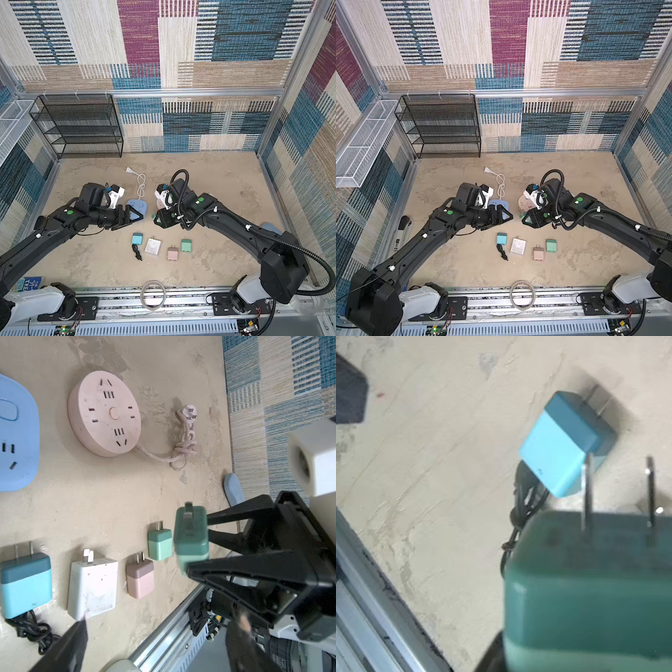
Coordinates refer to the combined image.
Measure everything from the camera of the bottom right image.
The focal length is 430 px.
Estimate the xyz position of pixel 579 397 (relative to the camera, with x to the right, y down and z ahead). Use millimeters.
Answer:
(46, -60, 255)

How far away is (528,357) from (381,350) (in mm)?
146

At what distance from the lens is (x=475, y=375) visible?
1.021 ft

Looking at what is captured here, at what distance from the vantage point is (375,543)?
1.273 feet

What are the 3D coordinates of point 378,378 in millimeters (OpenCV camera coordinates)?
(-98, -97, 374)

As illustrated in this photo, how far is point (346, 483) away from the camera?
40.6 centimetres

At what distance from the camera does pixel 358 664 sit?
40.9 centimetres

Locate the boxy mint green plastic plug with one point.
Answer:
(614, 579)

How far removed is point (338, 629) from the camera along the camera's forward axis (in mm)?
425

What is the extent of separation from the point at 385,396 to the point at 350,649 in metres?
0.193

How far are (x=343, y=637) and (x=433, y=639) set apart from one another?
102 millimetres

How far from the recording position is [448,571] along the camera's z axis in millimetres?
341

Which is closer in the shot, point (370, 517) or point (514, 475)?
point (514, 475)

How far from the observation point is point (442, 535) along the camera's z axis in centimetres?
34.3

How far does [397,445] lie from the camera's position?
36.5 centimetres

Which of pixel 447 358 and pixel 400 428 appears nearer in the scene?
pixel 447 358

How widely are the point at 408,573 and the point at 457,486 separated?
78 mm

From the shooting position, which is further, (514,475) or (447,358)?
(447,358)
